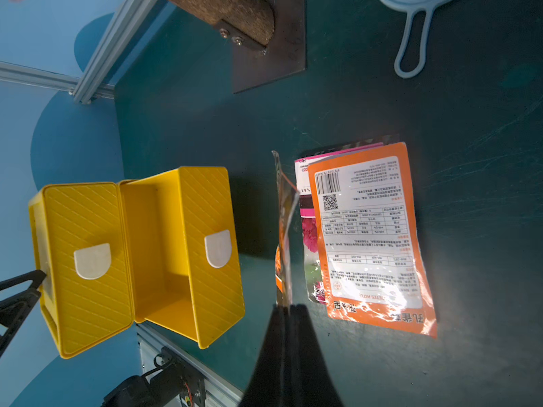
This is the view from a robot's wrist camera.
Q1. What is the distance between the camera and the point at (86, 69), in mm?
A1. 609 mm

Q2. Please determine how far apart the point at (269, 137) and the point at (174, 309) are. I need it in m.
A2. 0.275 m

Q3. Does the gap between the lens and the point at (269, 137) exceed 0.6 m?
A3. no

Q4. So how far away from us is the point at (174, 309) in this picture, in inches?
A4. 13.6 in

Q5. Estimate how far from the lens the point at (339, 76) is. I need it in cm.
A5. 25.6 cm

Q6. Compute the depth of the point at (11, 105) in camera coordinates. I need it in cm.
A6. 62.9 cm

